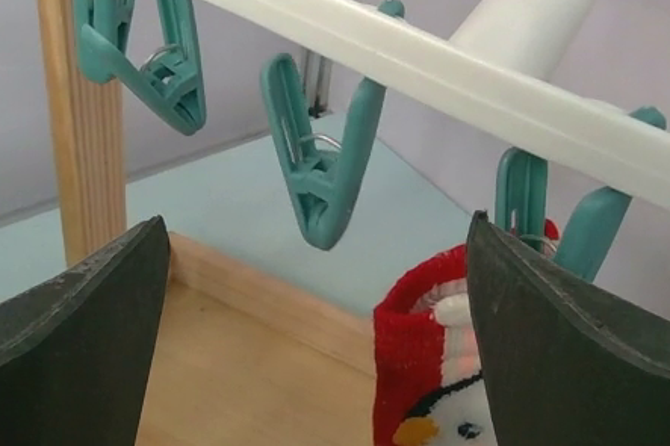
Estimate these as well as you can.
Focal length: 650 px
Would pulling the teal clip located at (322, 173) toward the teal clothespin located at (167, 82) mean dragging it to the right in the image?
No

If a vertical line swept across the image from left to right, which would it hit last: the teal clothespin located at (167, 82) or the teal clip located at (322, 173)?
The teal clip

